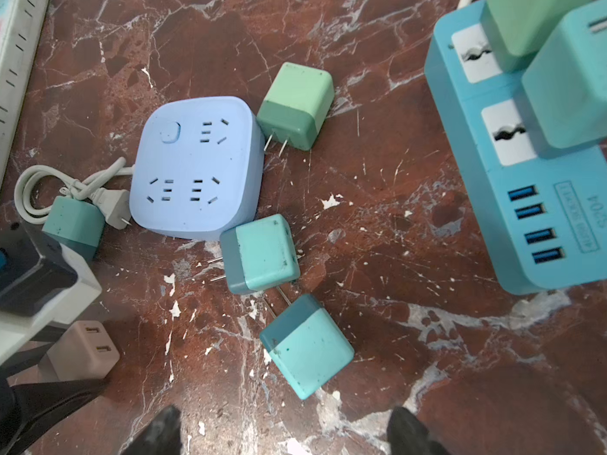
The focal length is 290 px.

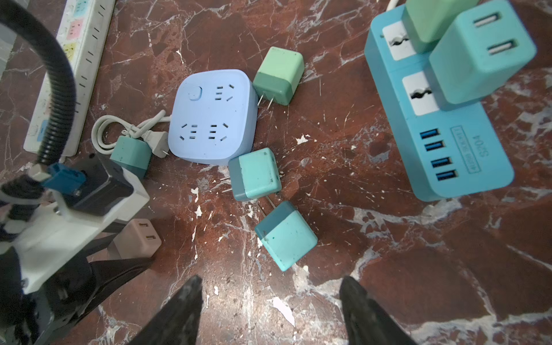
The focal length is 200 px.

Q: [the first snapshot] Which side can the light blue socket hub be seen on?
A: right
